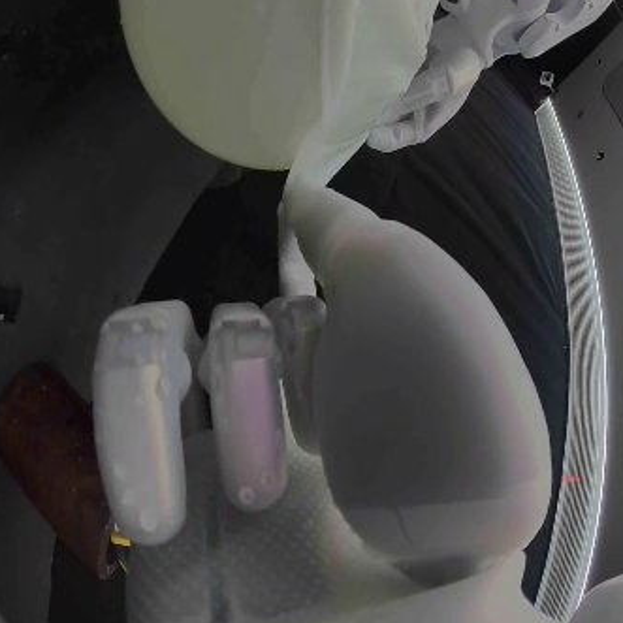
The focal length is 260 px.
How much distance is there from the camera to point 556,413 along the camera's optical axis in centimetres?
82.6

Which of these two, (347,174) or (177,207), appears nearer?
(177,207)

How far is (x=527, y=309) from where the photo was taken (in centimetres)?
86.1

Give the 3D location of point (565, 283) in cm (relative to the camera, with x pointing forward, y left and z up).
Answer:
(101.2, -149.6, 9.4)

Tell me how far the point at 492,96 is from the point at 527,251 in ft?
3.17

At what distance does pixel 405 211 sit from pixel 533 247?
85.8 centimetres

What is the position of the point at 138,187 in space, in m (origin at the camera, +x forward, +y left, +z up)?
(0.181, 0.152, 0.080)

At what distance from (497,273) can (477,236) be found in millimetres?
156

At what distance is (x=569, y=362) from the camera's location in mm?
897

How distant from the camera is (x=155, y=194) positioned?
0.684ft

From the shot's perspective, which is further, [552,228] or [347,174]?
[552,228]

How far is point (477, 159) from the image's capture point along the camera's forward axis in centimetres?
92.9

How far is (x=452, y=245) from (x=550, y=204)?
1.21m

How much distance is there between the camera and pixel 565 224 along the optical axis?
106.5cm

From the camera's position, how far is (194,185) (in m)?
0.26

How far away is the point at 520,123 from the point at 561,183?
480 mm

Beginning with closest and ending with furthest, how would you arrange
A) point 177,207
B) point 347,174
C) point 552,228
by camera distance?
point 177,207, point 347,174, point 552,228

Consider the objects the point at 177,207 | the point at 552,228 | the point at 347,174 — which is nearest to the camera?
the point at 177,207

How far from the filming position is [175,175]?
22.4 cm

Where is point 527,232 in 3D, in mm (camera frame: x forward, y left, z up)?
(962, -1102, 305)

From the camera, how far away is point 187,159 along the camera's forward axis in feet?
0.74

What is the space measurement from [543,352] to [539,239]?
0.52 meters

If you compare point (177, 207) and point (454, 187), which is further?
point (454, 187)
